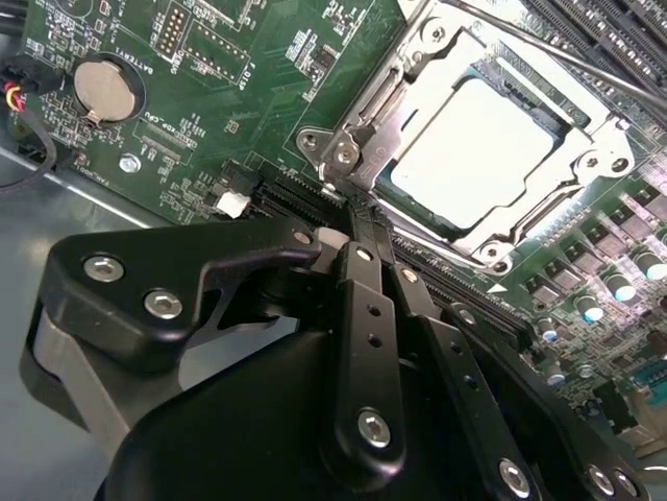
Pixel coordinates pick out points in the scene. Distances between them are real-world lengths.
[INFO] distance from the spot at <330, 203> to the spot at <43, 56>: 10.9 centimetres.
[INFO] lens-to-spot at <517, 284> distance: 17.7 centimetres.
[INFO] depth separation the spot at <449, 136> to the spot at <330, 203>: 2.6 centimetres.
[INFO] farther from camera (the spot at <523, 230> vs the spot at <512, 443>): The spot at <523, 230>.
[INFO] viewer distance to the spot at <389, 286>: 12.0 centimetres.
[INFO] Euclidean distance the spot at <517, 284> to the spot at <389, 286>: 8.5 centimetres.
[INFO] direct distance the spot at <523, 230>–the spot at <512, 443>: 10.3 centimetres.
